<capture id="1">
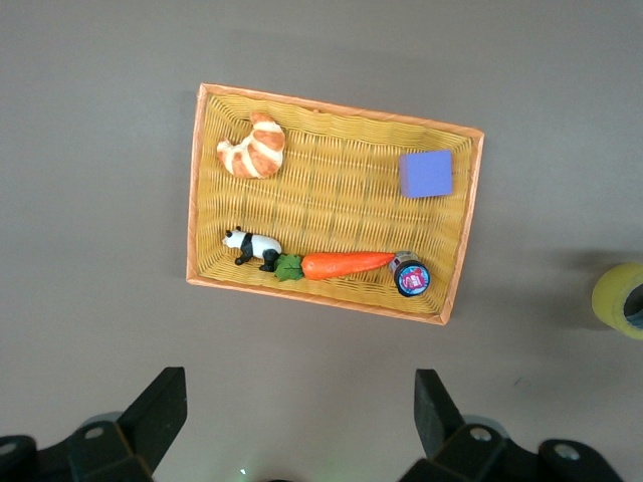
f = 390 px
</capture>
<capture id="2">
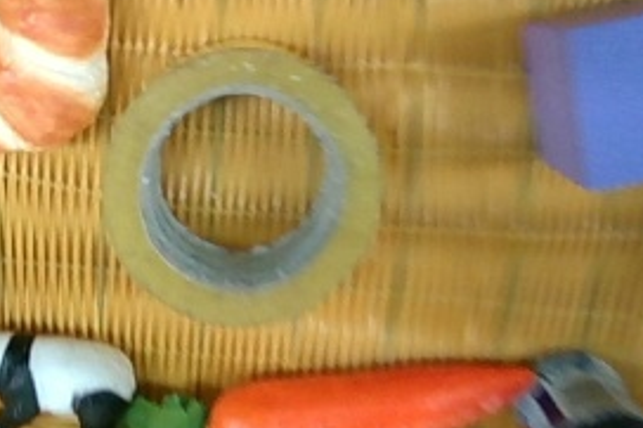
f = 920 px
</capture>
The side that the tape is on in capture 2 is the left.
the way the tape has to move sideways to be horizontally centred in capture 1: left.
